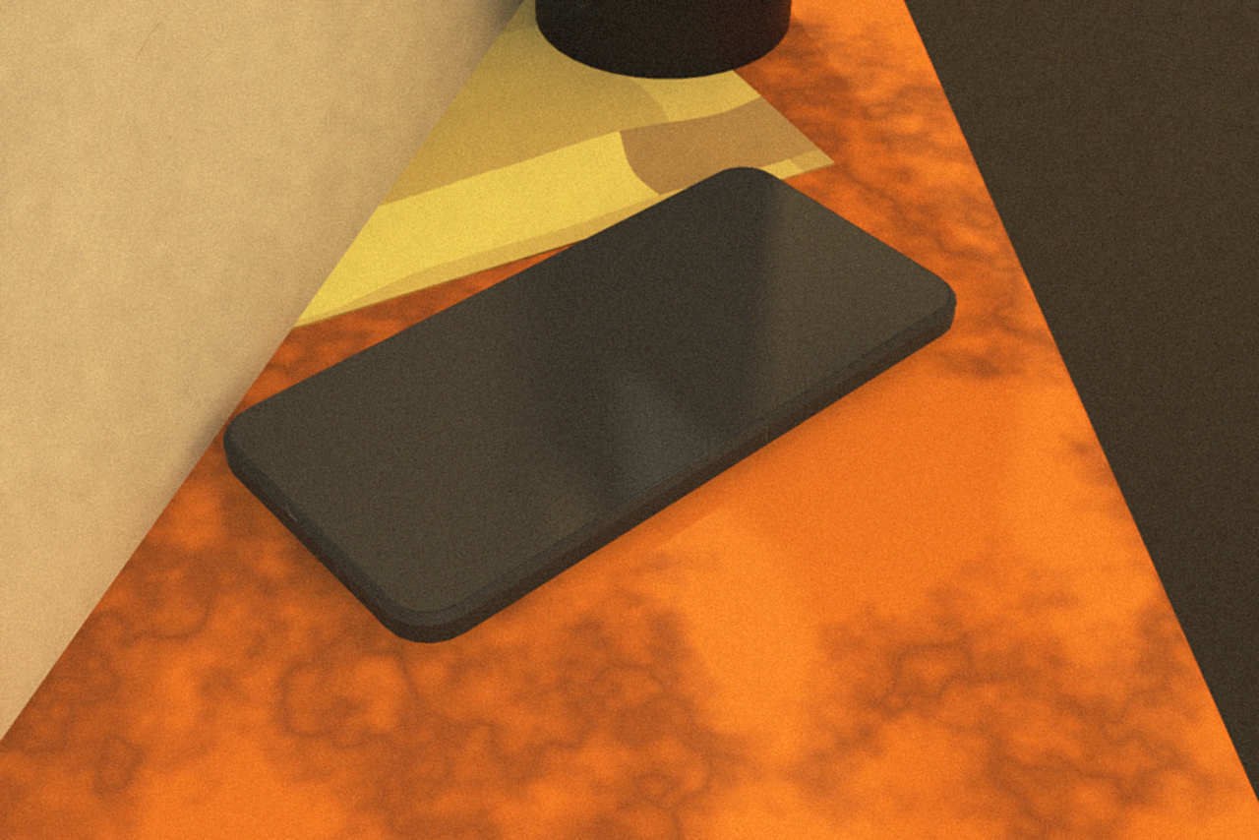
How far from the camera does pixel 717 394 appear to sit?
359mm

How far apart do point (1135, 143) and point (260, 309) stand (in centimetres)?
180.0

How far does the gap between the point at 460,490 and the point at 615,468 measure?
32 mm

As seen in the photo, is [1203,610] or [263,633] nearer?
[263,633]

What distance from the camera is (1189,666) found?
0.316 meters

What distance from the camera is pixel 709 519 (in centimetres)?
34.4

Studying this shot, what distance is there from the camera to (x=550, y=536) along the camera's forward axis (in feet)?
1.074

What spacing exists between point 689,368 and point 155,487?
11.5 cm

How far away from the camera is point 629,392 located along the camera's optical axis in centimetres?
35.9

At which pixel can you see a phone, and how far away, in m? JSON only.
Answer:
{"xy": [579, 397], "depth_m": 0.358}

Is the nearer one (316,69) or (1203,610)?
(316,69)

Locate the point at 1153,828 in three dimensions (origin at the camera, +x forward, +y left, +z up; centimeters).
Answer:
(29.0, -9.1, -7.1)

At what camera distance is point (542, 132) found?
449 millimetres

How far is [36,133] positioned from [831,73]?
0.259 meters

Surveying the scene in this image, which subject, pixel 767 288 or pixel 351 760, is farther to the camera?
pixel 767 288

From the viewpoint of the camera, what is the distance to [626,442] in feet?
1.140

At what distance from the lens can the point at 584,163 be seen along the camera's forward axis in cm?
43.8

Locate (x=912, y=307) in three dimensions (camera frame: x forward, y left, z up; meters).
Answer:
(0.382, -0.065, 0.026)
